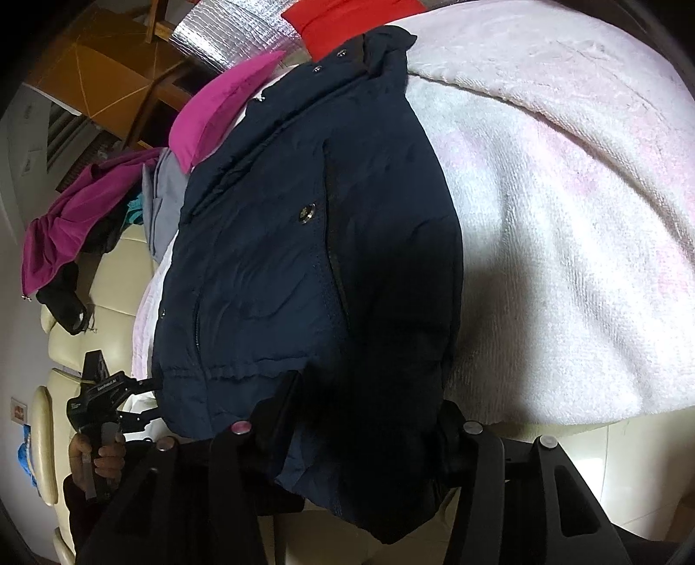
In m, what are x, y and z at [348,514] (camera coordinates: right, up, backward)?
(-0.001, -0.084, -0.084)

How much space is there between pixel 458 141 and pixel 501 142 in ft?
0.091

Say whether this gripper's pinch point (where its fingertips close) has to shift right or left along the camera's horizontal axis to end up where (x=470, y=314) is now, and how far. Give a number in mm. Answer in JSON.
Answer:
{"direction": "right", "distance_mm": 49}

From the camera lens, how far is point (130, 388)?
0.267 m

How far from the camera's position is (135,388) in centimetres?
27.5

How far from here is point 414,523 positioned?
2.79 inches

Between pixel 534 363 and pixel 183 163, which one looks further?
pixel 183 163

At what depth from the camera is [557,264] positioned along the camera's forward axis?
3.26 inches

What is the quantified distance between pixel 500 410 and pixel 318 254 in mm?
112

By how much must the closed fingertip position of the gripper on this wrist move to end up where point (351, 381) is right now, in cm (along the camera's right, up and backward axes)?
(-0.1, 0.6, 2.3)

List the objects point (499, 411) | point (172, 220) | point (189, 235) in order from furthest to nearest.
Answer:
point (172, 220)
point (189, 235)
point (499, 411)

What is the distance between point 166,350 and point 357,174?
0.294m

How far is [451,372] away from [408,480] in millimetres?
49

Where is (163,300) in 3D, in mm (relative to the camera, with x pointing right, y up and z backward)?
(-275, 8, -323)

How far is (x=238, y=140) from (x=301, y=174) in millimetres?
220

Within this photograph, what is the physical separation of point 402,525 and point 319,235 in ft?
0.454

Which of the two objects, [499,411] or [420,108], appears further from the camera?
[420,108]

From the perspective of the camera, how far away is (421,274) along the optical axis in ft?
0.340

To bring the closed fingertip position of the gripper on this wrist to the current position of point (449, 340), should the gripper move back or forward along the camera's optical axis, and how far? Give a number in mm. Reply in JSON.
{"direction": "back", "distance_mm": 29}

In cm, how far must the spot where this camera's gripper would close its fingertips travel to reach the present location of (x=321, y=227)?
8.1

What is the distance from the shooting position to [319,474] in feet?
0.337

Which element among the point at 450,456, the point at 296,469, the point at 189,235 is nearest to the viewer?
the point at 450,456

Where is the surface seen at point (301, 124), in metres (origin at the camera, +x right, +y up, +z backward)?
(-0.051, 0.184, -0.224)

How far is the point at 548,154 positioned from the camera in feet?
0.286

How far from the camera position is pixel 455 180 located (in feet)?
0.393

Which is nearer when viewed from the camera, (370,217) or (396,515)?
(396,515)

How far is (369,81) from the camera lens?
186 millimetres
